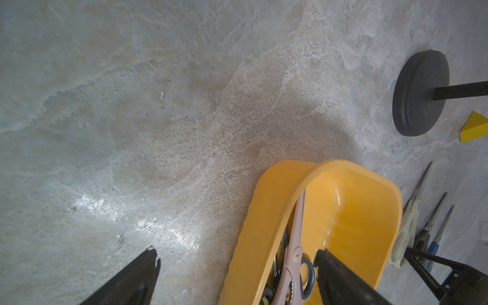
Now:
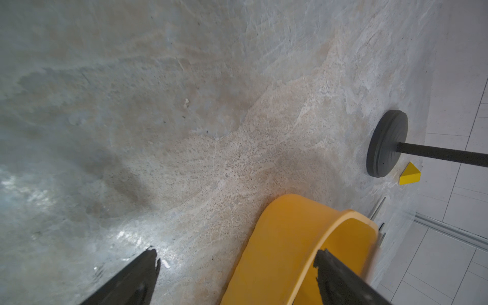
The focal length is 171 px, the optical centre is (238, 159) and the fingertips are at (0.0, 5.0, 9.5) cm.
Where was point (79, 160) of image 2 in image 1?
[90, 153]
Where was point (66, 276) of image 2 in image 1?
[98, 241]
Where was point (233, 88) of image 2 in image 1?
[202, 74]
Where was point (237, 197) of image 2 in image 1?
[230, 172]
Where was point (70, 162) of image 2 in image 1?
[85, 155]
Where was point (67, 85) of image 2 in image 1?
[72, 100]
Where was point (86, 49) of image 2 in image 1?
[79, 72]
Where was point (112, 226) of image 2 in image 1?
[124, 203]
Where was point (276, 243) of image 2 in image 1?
[269, 209]
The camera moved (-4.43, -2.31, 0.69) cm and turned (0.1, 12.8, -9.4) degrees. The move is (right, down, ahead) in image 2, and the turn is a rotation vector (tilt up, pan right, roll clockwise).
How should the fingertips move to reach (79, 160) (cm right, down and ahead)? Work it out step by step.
In image 1: (90, 153)
Lens distortion: small
With the camera's turn undone = (90, 153) rotated by (-0.1, -12.8, 9.4) degrees = (10, 117)
Parallax in x = 10 − 79 = -69 px
Pixels from centre = 10 − 238 = -228 px
Depth = (focal length × move right − pixels from centre × move ahead) ÷ parallax = (171 × (-4.43) − (-228) × 0.69) ÷ (-69) = (-757.53 − (-157.32)) ÷ (-69) = -600.21 ÷ (-69) = 8.7 cm
Right of the camera = (x − centre x) × depth ÷ focal length = (79 − 238) × 8.7 ÷ 171 = -8.1 cm
Down from the camera = (y − centre y) × depth ÷ focal length = (160 − 159) × 8.7 ÷ 171 = 0.1 cm
Offset = (right, down, depth) − fingertips = (-8.1, 0.1, 8.7) − (0.0, 5.0, 9.5) = (-8.1, -4.9, -0.8) cm
Between the fingers? no
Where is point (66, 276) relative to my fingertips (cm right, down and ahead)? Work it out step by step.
In image 1: (98, 241)
Lens distortion: small
With the camera's turn undone = (98, 241) rotated by (-0.1, -12.8, 9.4) degrees = (2, 230)
Parallax in x = 2 − 66 = -64 px
Pixels from centre = 2 − 238 = -236 px
Depth = (focal length × move right − pixels from centre × move ahead) ÷ parallax = (171 × (-4.43) − (-236) × 0.69) ÷ (-64) = (-757.53 − (-162.84)) ÷ (-64) = -594.69 ÷ (-64) = 9.3 cm
Right of the camera ≈ -9.4 cm
Down from the camera ≈ 6.0 cm
Offset = (right, down, depth) − fingertips = (-9.4, 6.0, 9.3) − (0.0, 5.0, 9.5) = (-9.4, 1.0, -0.2) cm
Between the fingers? no
